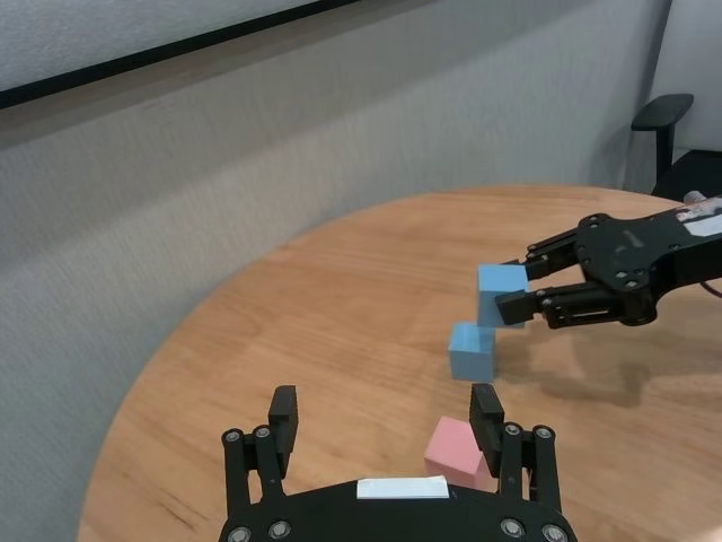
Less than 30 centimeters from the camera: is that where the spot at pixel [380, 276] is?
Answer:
No.
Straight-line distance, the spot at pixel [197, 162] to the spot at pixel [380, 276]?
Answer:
It comes to 22.8 centimeters.
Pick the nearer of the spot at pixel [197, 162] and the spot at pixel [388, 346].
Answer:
The spot at pixel [388, 346] is in front.
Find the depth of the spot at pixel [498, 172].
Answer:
The depth is 85.5 centimeters.
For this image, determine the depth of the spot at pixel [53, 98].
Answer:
Its depth is about 37.2 centimeters.
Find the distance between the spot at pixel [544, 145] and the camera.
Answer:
94.1 centimeters, roughly.
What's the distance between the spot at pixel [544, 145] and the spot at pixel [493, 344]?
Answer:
Best guess: 77.7 centimeters.
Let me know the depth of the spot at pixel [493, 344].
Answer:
Roughly 30.7 centimeters.
